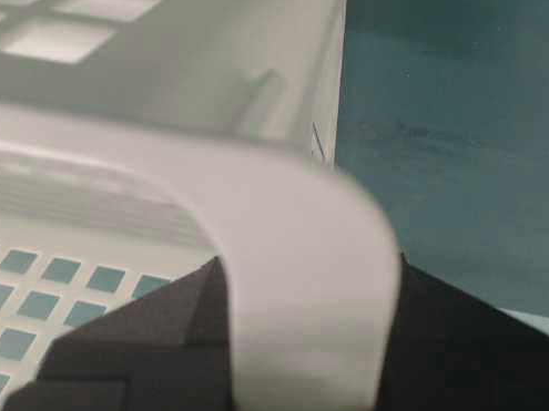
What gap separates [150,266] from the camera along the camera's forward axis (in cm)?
23.5

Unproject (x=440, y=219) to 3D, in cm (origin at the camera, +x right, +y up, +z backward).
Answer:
(4.9, -0.4, -21.1)

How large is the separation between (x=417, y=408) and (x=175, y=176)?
0.039m

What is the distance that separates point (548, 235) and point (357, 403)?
5.36 inches

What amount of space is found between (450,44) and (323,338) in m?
0.118

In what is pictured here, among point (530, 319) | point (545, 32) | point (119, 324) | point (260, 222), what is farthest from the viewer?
point (530, 319)

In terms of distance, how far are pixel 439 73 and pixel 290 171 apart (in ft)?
0.395

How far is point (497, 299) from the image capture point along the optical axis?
22.2cm

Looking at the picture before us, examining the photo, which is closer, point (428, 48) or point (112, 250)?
point (428, 48)

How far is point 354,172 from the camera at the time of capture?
210mm

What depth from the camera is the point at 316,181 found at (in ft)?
0.255

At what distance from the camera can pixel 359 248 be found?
0.262 ft

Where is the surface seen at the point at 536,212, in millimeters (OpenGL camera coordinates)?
(73, -2, -202)

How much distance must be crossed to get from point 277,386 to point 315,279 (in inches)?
0.61

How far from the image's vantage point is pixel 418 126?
19.6 centimetres

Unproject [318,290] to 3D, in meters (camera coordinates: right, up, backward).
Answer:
(0.005, -0.010, -0.082)

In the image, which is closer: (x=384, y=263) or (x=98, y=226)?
(x=384, y=263)

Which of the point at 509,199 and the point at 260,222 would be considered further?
the point at 509,199

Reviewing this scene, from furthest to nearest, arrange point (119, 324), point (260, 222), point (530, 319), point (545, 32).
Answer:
point (530, 319), point (545, 32), point (119, 324), point (260, 222)

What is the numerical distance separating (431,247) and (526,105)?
0.174 feet

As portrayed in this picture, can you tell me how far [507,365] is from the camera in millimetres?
91

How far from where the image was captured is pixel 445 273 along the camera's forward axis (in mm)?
222

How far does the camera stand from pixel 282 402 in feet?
0.290
